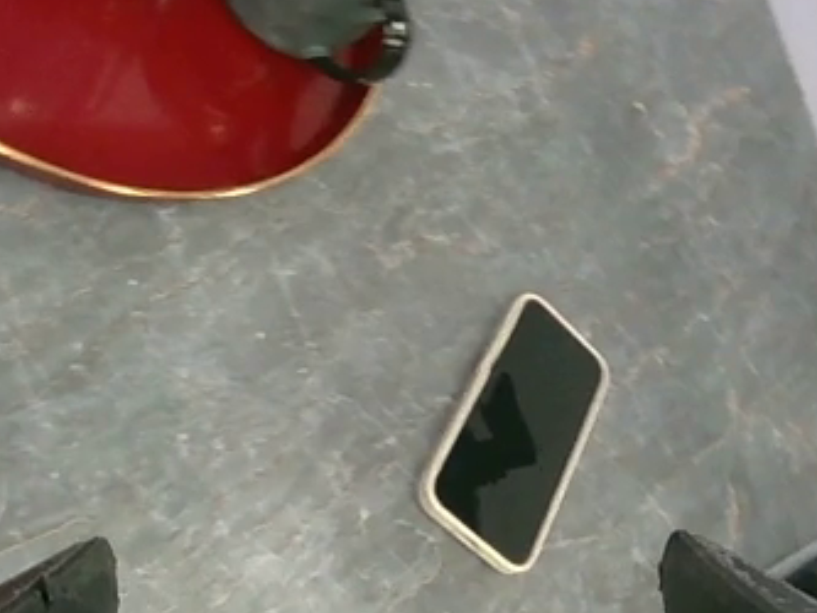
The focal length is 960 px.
**Would a 8 inches advance of the TCP along its approach vector fall short of the red tray at <118, 89>?
(A) No
(B) Yes**
B

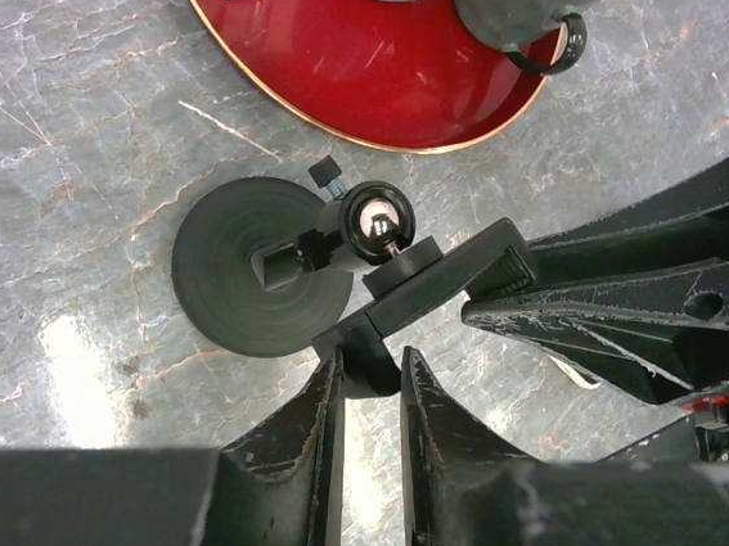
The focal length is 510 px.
**Would a 20 inches advance of the TCP along its approach vector fall short of the red tray at <391, 76>?
(A) No
(B) Yes**
A

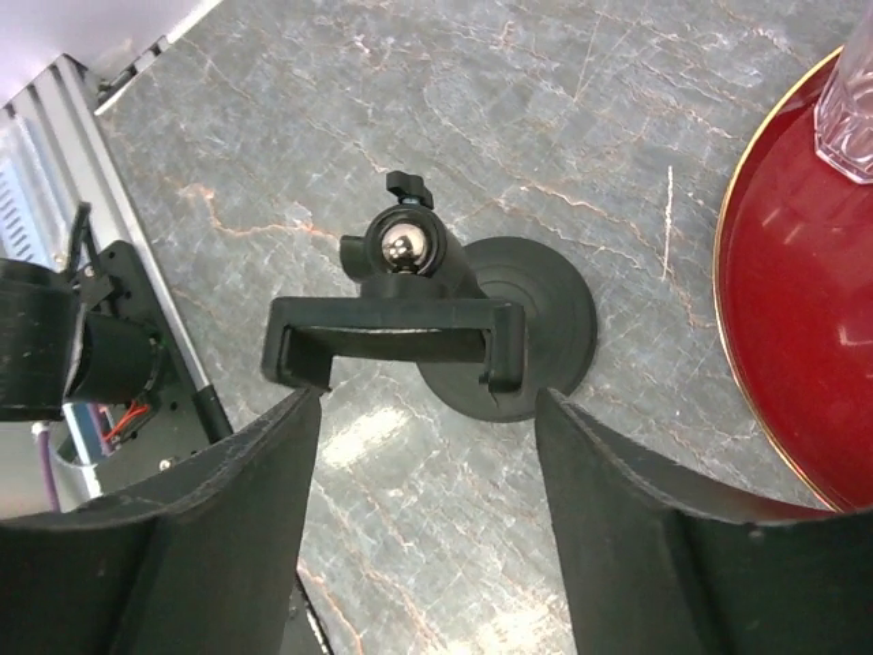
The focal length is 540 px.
**Would a 2.4 inches advance of the TCP along its approach vector fall short of the red tray at <793, 276>?
(A) No
(B) Yes**
B

